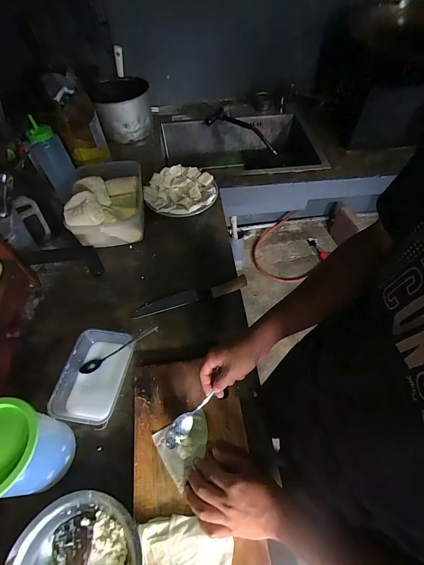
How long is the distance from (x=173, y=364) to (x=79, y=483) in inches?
9.39

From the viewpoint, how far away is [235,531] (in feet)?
1.259

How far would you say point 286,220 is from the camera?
6.222 feet

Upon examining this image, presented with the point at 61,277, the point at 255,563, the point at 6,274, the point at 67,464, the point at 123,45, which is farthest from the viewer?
the point at 123,45

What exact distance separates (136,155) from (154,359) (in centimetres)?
89.2

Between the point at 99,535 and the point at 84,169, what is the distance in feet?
2.749

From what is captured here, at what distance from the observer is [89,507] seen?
421 millimetres

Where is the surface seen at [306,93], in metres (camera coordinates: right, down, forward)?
(0.392, -0.778, 1.164)

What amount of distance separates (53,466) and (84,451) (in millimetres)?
66

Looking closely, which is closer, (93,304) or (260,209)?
(93,304)

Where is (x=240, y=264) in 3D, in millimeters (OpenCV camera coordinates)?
(178, -113, 1742)

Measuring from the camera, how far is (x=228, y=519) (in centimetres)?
38.0

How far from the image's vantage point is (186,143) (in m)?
1.218

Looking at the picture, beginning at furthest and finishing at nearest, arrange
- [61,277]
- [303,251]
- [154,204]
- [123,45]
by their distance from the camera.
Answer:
[303,251]
[123,45]
[154,204]
[61,277]

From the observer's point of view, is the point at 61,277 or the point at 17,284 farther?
the point at 61,277

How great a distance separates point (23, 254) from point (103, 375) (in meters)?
0.321

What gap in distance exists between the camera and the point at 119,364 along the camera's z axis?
55.2 cm

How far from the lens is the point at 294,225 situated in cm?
190.4

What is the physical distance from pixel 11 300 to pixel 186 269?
1.246ft

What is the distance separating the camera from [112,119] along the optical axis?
3.159 ft

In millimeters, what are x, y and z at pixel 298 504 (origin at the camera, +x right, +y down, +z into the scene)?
(123, 312, 384)

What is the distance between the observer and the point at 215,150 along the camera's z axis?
1.260 meters

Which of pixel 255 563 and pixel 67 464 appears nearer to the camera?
pixel 255 563
